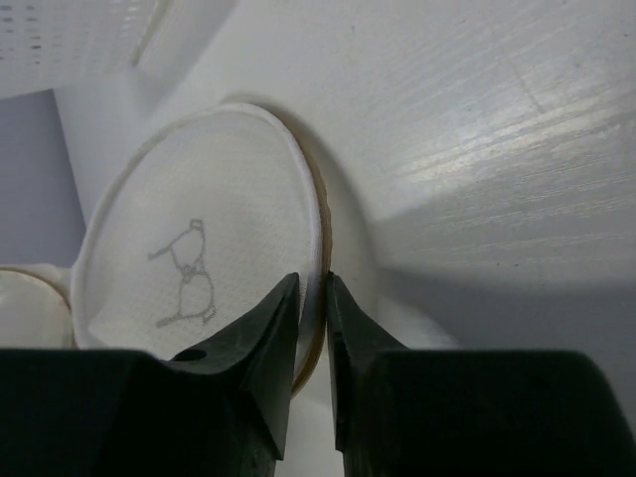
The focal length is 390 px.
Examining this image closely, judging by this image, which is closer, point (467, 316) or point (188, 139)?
point (467, 316)

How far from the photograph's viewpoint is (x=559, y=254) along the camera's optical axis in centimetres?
10.0

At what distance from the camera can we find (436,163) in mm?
123

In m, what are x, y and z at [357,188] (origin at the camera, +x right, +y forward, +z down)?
(0.012, 0.152, -0.019)

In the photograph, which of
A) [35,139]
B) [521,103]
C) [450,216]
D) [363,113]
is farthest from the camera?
[35,139]

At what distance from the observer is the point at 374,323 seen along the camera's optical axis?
0.097m

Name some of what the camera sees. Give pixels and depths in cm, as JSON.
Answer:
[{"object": "lid", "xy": [200, 229], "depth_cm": 21.0}]

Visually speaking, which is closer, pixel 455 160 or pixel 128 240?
pixel 455 160

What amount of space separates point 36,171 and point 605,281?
0.839 meters

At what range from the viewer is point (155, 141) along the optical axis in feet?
0.760

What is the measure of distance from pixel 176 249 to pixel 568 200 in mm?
189

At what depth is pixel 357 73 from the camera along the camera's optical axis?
5.58 inches

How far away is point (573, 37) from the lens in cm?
8.9

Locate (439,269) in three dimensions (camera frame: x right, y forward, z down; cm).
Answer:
(3.8, 13.0, 1.1)

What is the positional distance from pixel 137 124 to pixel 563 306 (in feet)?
1.186

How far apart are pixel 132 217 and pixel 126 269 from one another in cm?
3.2

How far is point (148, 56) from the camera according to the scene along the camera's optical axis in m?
0.300

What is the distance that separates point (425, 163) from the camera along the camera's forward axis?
127mm
